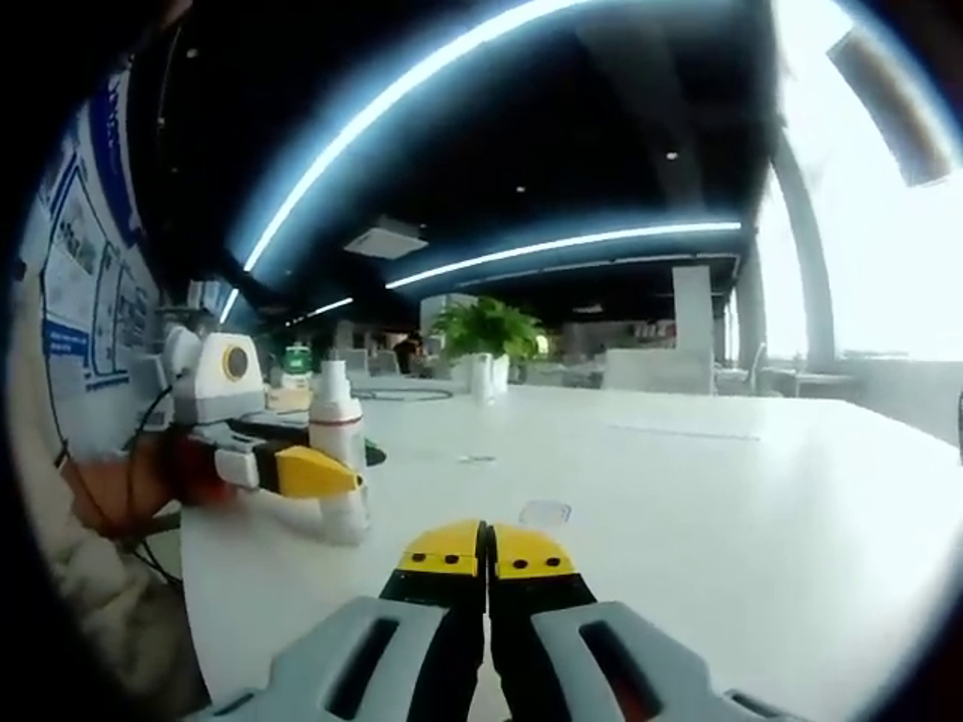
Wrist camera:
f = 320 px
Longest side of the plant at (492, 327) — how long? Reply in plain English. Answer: Approximately 340 mm.
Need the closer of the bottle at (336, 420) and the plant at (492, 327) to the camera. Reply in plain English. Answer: The closer one is the bottle.
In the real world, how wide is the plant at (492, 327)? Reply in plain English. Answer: Best guess: 165 mm.
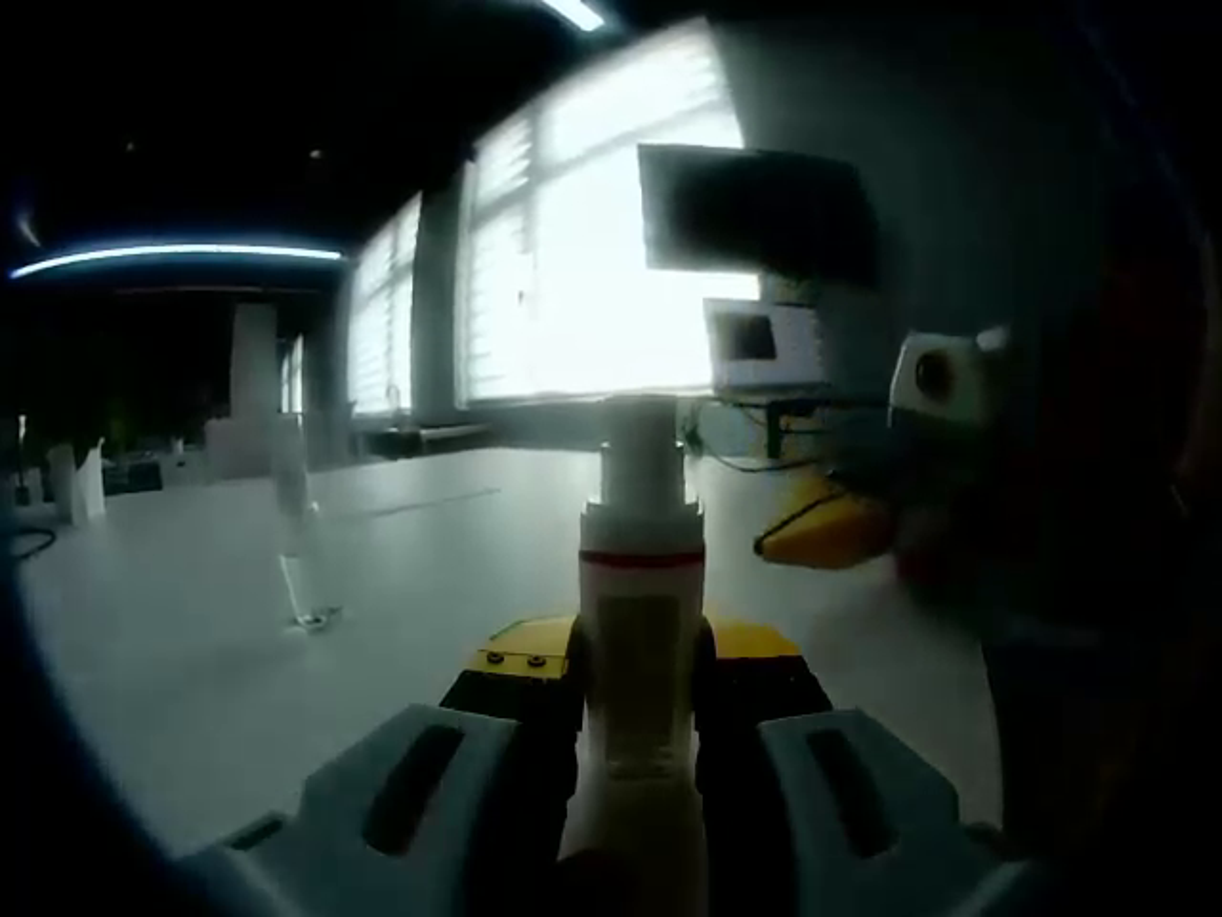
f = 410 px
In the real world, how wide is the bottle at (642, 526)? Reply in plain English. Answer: Best guess: 27 mm.
